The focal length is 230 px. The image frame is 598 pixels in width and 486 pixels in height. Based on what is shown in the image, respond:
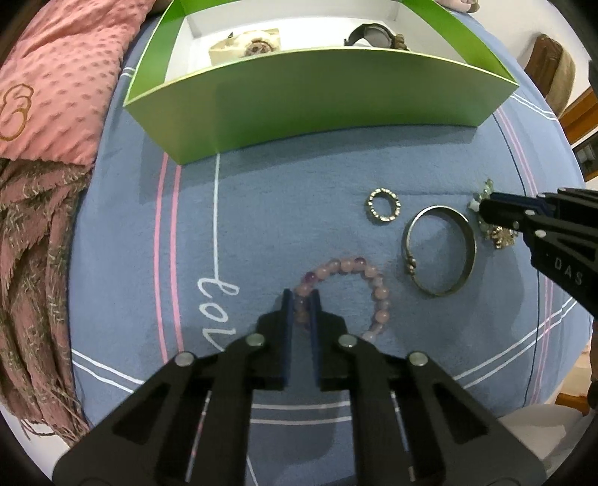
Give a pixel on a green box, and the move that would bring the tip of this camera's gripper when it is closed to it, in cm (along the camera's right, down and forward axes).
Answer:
(299, 96), offset (0.1, -11.3, -2.1)

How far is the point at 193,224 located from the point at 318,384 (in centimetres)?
12.0

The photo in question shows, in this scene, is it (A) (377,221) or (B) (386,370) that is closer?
(B) (386,370)

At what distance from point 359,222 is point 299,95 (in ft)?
0.274

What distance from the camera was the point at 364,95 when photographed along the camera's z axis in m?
0.115

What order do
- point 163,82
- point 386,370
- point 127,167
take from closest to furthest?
point 386,370 → point 163,82 → point 127,167

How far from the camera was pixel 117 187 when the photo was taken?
0.471 ft

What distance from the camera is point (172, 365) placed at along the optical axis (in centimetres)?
6.1

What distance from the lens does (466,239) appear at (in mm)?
138

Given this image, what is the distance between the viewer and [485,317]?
12.7cm

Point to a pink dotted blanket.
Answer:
(56, 74)

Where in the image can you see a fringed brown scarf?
(32, 261)

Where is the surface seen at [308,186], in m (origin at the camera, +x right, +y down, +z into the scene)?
(0.006, -0.033, 0.143)

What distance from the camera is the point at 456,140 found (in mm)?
154

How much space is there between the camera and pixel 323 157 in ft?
0.483

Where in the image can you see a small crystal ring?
(383, 206)

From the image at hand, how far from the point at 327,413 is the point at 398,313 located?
0.081 m

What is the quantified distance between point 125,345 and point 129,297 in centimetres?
4.0

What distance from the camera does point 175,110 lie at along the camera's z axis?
0.093 metres

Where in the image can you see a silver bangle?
(441, 249)

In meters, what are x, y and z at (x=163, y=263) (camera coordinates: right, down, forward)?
(-0.090, 0.016, 0.134)

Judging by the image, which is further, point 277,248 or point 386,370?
point 277,248

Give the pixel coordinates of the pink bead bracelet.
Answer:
(373, 275)
